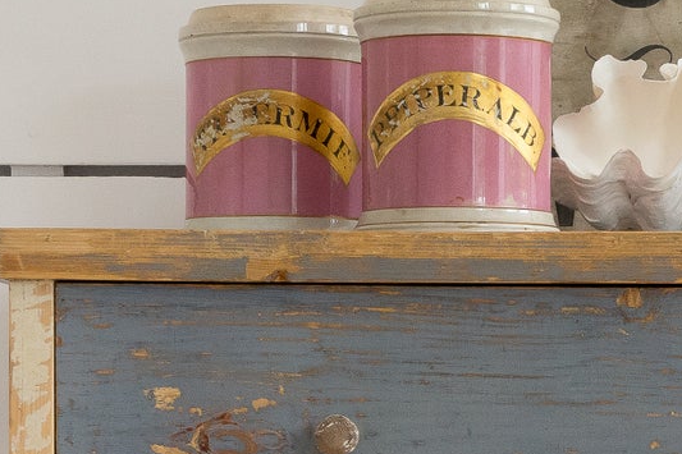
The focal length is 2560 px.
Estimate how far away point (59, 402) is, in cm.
187.0
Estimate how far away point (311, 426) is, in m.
1.872
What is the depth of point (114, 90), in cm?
228.5
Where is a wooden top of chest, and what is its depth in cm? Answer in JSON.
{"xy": [671, 251], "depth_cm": 185.9}
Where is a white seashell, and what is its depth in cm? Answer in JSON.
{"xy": [680, 155], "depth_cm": 210.1}
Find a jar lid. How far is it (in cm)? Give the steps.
Location: (458, 13)
Opposite edges: (356, 13), (559, 14)
Span in pixels = √((559 - 356)² + (14 - 13)²) = 203 px
True span ≈ 15.4 cm
Distance from the camera = focal length × true span / span in pixels = 2560 × 15.4 / 203 = 194.2 cm
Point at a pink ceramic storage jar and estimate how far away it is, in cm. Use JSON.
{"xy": [456, 109], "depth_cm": 193.0}
